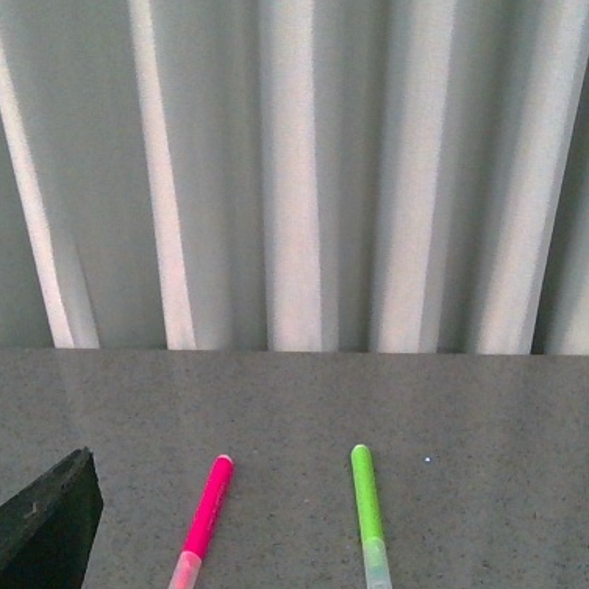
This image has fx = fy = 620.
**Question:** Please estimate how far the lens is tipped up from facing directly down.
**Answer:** 65 deg

